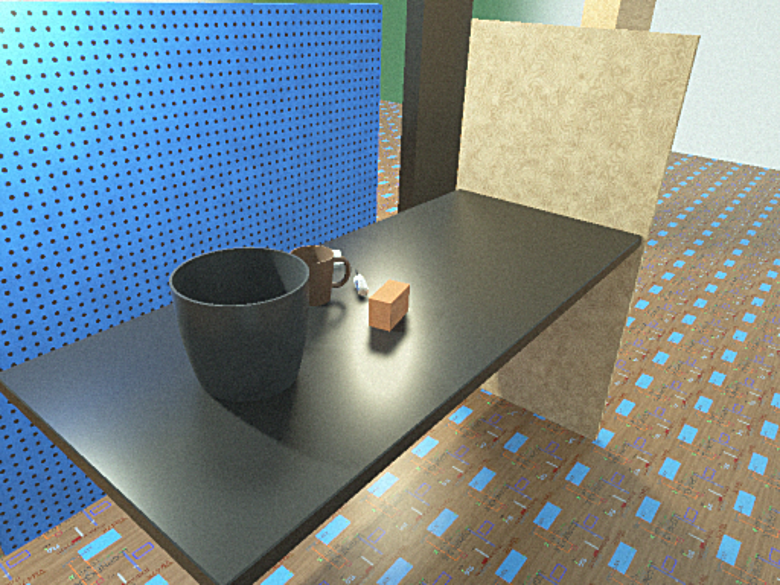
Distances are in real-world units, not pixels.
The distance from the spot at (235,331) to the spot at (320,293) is 0.309 meters.
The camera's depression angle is 27°.
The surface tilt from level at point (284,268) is 88°.
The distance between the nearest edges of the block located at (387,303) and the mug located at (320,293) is 0.077 meters.
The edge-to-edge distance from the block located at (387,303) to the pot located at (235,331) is 0.133 meters.
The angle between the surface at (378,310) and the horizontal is 89°.
